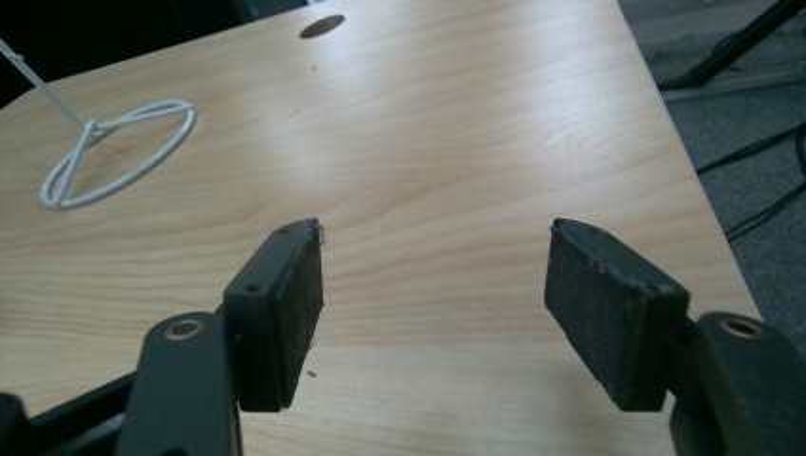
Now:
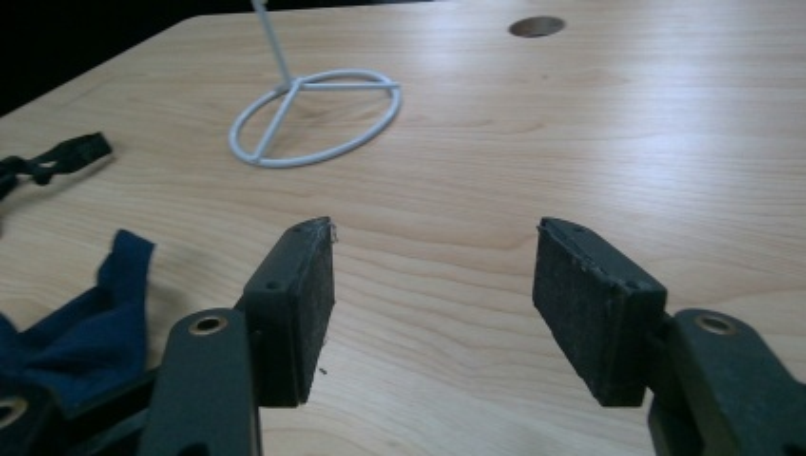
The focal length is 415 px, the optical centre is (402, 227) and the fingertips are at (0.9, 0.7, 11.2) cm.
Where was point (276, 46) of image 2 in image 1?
[64, 107]
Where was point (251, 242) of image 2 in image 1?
[44, 275]
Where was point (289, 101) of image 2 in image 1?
[82, 144]
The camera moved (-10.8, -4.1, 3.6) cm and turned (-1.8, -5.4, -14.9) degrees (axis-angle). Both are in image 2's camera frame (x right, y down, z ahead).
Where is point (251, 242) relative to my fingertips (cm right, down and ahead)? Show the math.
In image 1: (44, 275)
Lens distortion: small
Corrected for the turn = (44, 275) rotated by (1.8, 5.4, 14.9) degrees = (108, 177)
Parallax in x = 108 − 251 = -143 px
Pixels from centre = 108 − 402 = -294 px
Depth = (focal length × move right − pixels from centre × move ahead) / parallax = (415 × (-10.8) − (-294) × 3.6) / (-143) = (-4482 − (-1058.4)) / (-143) = -3423.6 / (-143) = 23.9 cm
Right of the camera = (x − centre x) × depth / focal length = (251 − 402) × 23.9 / 415 = -8.7 cm
Down from the camera = (y − centre y) × depth / focal length = (242 − 227) × 23.9 / 415 = 0.9 cm
Offset = (right, down, depth) − fingertips = (-8.7, 0.9, 23.9) − (0.9, 0.7, 11.2) = (-9.6, 0.2, 12.7) cm
Would the fingertips close on that exact spot? no
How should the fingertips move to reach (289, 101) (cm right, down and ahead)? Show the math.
In image 1: (82, 144)
Lens distortion: small
Corrected for the turn = (82, 144) rotated by (1.8, 5.4, 14.9) degrees = (168, 65)
Parallax in x = 168 − 289 = -121 px
Pixels from centre = 168 − 402 = -234 px
Depth = (focal length × move right − pixels from centre × move ahead) / parallax = (415 × (-10.8) − (-234) × 3.6) / (-121) = (-4482 − (-842.4)) / (-121) = -3639.6 / (-121) = 30.1 cm
Right of the camera = (x − centre x) × depth / focal length = (289 − 402) × 30.1 / 415 = -8.2 cm
Down from the camera = (y − centre y) × depth / focal length = (101 − 227) × 30.1 / 415 = -9.1 cm
Offset = (right, down, depth) − fingertips = (-8.2, -9.1, 30.1) − (0.9, 0.7, 11.2) = (-9.1, -9.8, 18.9) cm
Would the fingertips close on that exact spot? no
